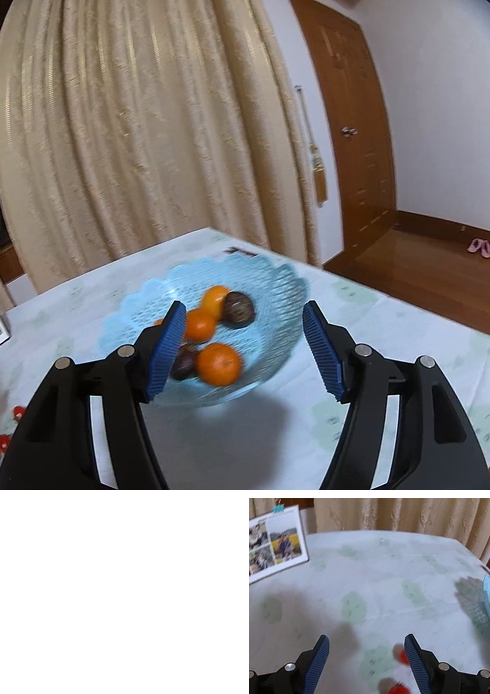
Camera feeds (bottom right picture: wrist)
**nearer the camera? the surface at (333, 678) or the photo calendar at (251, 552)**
The surface at (333, 678)

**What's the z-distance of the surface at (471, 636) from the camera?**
About 8.8 inches

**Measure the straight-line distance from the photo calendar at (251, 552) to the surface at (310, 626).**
About 8.8 inches

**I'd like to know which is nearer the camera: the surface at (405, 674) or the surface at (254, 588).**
The surface at (405, 674)

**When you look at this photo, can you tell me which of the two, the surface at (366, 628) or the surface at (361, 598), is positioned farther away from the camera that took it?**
The surface at (361, 598)

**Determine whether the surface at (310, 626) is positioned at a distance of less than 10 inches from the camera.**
Yes

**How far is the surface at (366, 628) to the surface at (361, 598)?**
About 2.5 inches

